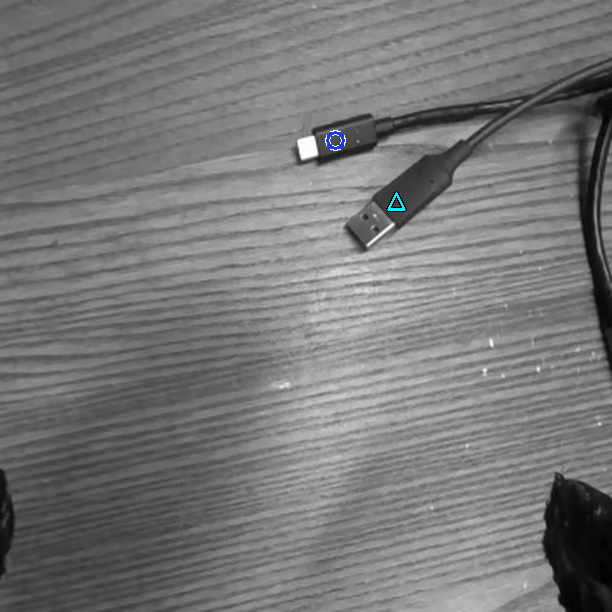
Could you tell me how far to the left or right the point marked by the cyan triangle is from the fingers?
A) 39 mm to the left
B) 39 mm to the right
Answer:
B) 39 mm to the right
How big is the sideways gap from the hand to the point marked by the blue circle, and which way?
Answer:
18 mm to the right
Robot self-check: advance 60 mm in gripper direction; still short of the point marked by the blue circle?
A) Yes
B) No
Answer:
A) Yes
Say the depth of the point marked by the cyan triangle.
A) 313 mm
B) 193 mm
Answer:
B) 193 mm
